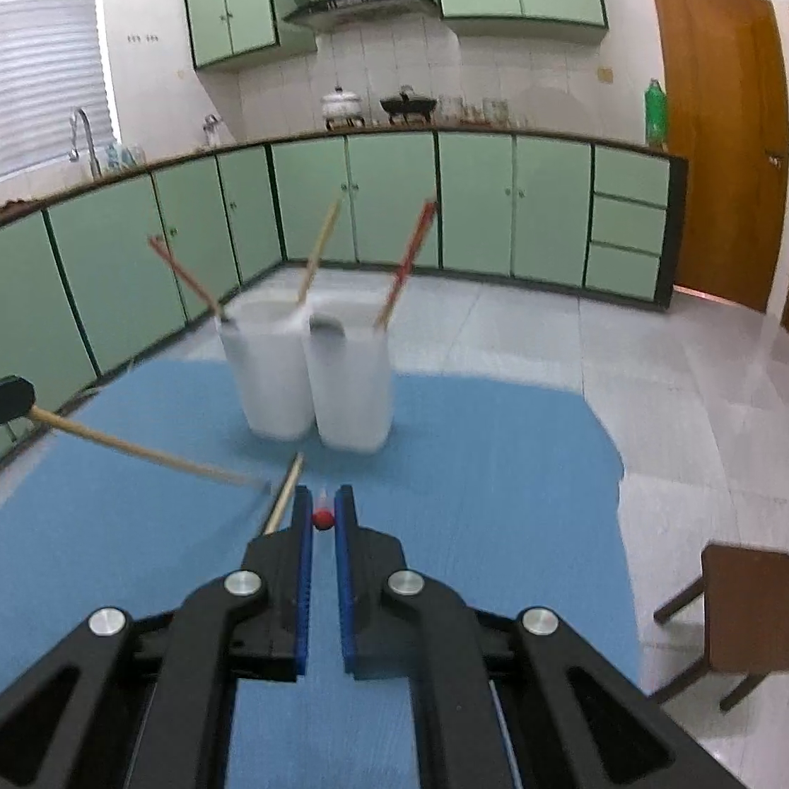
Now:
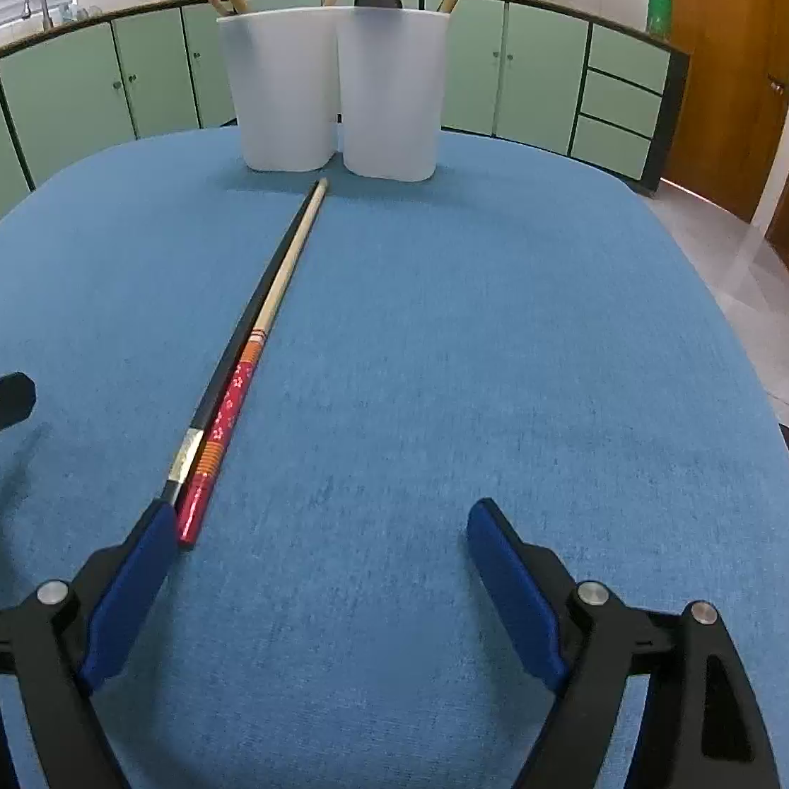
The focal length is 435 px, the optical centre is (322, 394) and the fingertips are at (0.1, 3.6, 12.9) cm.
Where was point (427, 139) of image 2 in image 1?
[378, 418]
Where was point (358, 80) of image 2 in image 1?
[321, 386]
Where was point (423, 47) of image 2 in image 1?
[366, 362]
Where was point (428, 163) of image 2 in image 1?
[379, 435]
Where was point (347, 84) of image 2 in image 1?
[314, 386]
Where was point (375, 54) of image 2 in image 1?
[332, 368]
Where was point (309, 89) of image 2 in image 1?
[288, 380]
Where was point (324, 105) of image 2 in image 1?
[301, 390]
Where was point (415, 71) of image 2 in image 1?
[358, 377]
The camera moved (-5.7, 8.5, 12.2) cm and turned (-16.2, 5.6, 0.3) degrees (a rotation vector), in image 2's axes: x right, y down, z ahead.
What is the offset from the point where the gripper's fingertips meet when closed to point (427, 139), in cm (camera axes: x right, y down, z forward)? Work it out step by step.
Match in image 1: (378, 418)
Lens distortion: too large to triangulate
Depth ≈ 24.2 cm
Right of the camera ≈ 6.8 cm
Down from the camera ≈ -16.5 cm
Offset = (right, down, depth) − fingertips = (6.8, -16.5, 24.2) − (0.1, 3.6, 12.9) = (6.7, -20.1, 11.3) cm
Would the fingertips close on that exact spot? no
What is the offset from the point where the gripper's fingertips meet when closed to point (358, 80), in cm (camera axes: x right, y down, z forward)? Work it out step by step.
Match in image 1: (321, 386)
Lens distortion: too large to triangulate
Depth ≈ 21.4 cm
Right of the camera ≈ 2.2 cm
Down from the camera ≈ -19.1 cm
Offset = (right, down, depth) − fingertips = (2.2, -19.1, 21.4) − (0.1, 3.6, 12.9) = (2.1, -22.7, 8.5) cm
Would the fingertips close on that exact spot? no
